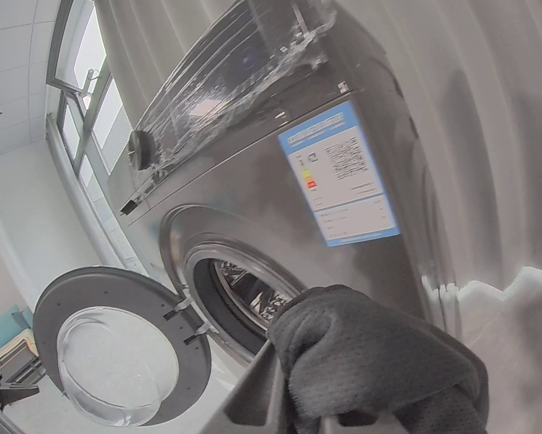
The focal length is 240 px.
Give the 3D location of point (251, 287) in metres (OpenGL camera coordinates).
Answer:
(-0.057, -0.199, -0.666)

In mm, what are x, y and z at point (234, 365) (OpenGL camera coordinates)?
(-107, -404, -592)

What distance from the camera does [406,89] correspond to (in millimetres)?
526

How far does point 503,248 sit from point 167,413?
1.053 meters

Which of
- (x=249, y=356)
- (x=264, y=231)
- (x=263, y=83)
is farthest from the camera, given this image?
(x=249, y=356)

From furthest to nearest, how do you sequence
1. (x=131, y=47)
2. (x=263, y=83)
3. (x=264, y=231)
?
(x=131, y=47) → (x=264, y=231) → (x=263, y=83)

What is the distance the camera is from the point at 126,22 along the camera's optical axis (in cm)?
90.5

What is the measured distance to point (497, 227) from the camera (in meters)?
0.501

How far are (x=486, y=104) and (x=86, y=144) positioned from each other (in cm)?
333.7

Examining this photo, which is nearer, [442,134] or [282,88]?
[282,88]

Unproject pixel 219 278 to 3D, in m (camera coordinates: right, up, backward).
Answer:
(-0.116, -0.137, -0.529)

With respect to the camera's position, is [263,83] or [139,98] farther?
[139,98]

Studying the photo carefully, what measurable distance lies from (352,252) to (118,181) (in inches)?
18.17

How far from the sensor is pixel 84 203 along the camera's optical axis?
3.087 meters

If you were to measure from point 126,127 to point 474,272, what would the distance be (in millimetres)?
2479

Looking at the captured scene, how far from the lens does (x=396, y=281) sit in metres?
0.186

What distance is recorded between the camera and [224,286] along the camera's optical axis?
540mm

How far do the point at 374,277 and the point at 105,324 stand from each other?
0.542 meters

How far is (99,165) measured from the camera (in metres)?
2.369

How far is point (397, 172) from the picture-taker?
0.158m

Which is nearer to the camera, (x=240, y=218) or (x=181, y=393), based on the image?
(x=240, y=218)

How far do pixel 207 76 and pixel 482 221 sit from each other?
78.1 centimetres

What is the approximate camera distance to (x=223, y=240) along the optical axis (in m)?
0.327
